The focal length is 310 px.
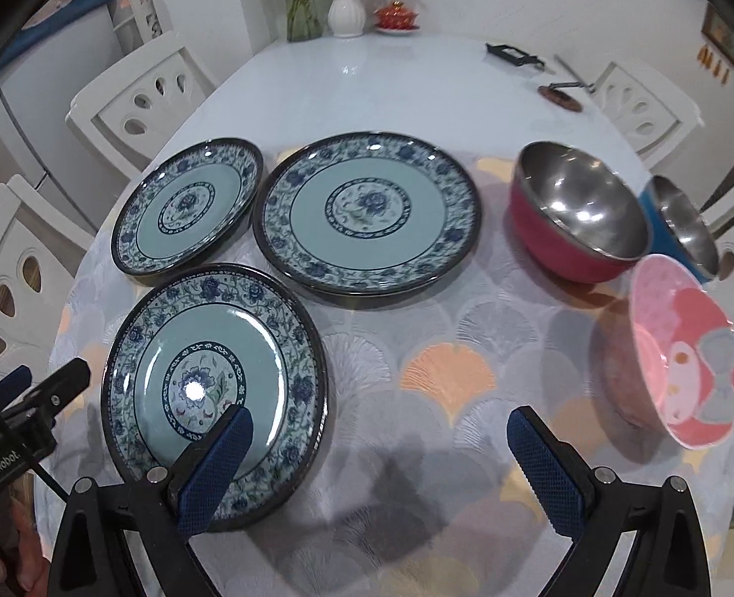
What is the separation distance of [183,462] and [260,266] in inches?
6.62

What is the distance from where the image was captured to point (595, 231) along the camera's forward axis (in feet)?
0.652

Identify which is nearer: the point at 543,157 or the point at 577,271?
the point at 577,271

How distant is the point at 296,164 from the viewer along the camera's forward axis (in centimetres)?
25.2

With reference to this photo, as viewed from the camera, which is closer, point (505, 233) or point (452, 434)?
point (452, 434)

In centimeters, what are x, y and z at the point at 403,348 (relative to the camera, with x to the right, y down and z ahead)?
(2.3, 3.0, 18.5)

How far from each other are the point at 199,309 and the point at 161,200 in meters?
0.165

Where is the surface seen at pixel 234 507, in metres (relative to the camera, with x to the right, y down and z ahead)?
(-0.078, 0.118, 0.134)

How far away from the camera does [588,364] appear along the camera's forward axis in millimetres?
173

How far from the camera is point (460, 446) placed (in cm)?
15.6

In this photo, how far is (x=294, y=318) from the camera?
0.183m

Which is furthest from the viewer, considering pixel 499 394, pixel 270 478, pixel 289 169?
pixel 289 169

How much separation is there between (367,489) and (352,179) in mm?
236

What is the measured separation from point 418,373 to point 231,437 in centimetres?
11.8

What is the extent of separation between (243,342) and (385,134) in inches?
8.67

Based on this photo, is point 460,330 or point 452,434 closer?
point 452,434

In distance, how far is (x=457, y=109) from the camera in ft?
1.121

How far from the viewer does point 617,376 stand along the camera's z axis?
0.140 m

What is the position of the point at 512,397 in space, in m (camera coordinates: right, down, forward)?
(0.090, 0.060, 0.167)

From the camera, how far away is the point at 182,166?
0.915ft

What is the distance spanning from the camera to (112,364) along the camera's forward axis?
0.548ft

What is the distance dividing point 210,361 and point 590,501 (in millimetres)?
212

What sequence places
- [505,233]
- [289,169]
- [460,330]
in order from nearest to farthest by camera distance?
[460,330] < [505,233] < [289,169]
